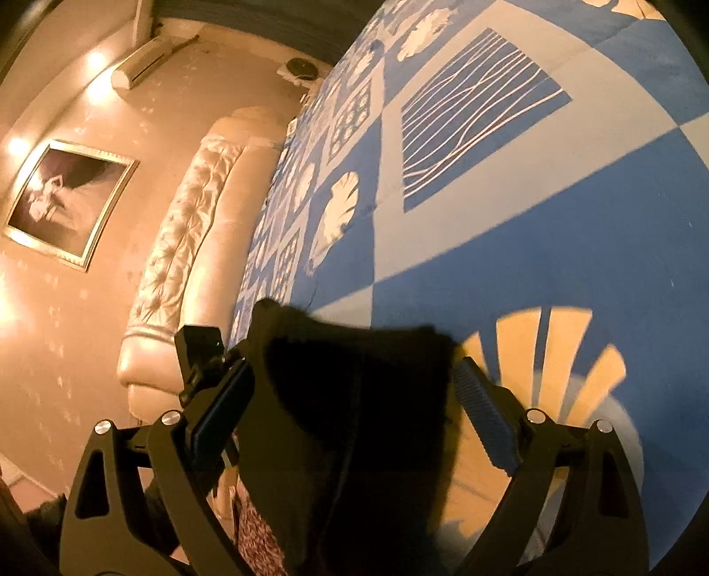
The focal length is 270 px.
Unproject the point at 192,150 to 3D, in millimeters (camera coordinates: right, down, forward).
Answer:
(-1207, -1020, 1553)

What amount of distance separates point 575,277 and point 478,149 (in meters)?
0.096

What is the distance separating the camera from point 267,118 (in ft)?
5.013

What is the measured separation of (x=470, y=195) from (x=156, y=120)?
2.500 metres

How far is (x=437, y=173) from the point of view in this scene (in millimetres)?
165

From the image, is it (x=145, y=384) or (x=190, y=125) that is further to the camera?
(x=190, y=125)

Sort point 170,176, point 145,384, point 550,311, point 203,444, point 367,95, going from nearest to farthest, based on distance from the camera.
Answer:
1. point 203,444
2. point 550,311
3. point 367,95
4. point 145,384
5. point 170,176

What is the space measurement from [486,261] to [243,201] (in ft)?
4.831

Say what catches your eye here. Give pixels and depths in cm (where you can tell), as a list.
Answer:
- tufted cream headboard (186, 248): 121.3 cm
- bunched black pants (355, 421)

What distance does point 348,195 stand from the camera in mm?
306

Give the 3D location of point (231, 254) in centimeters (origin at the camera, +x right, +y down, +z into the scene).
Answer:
(-62.0, -17.0, 125.4)

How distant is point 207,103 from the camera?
1663 millimetres

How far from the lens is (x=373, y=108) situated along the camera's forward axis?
32.6 cm

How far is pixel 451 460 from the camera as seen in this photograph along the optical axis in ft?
0.354

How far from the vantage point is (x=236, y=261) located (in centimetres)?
126.2

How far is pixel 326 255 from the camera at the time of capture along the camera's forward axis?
0.315m

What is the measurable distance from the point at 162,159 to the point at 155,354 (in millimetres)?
1404

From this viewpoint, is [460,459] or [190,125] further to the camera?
[190,125]
